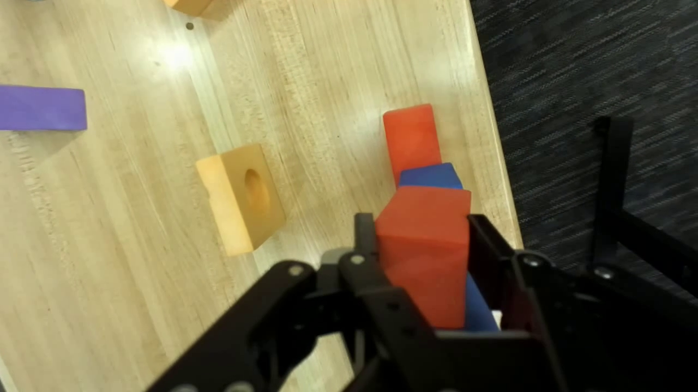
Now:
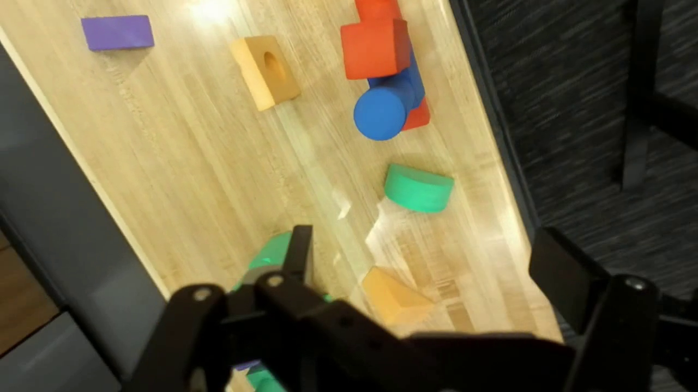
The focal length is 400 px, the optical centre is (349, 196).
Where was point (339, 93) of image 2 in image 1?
[338, 228]
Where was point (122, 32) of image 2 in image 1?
[39, 109]
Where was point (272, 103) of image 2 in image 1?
[249, 248]
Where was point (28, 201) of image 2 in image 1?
out of view
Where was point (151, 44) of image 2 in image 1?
[83, 128]
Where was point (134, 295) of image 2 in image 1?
hidden
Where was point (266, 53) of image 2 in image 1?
[247, 171]
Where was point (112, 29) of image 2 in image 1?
[24, 104]
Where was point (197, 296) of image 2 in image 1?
on the gripper
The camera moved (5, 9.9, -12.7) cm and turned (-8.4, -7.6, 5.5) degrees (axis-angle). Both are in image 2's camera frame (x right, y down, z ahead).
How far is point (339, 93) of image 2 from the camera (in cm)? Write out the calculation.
In image 1: (338, 228)
Lens distortion: small
Without the rotation = (338, 228) rotated by (8.4, 7.6, -5.5) degrees = (392, 168)
Shift in y = 168 - 93 = 75 px
Pixels from centre = 168 - 196 = -28 px
Depth = (focal length * move down - pixels from centre * move ahead) / shift = (400 * 9.9 - (-28) * (-12.7)) / 75 = (3960 - 355.6) / 75 = 3604.4 / 75 = 48.1 cm
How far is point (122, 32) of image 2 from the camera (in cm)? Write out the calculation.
In image 1: (39, 109)
Lens distortion: small
Without the rotation = (39, 109) rotated by (8.4, 7.6, -5.5) degrees = (98, 83)
Shift in y = 83 - 32 = 51 px
Pixels from centre = 83 - 196 = -113 px
Depth = (focal length * move down - pixels from centre * move ahead) / shift = (400 * 9.9 - (-113) * (-12.7)) / 51 = (3960 - 1435.1) / 51 = 2524.9 / 51 = 49.5 cm
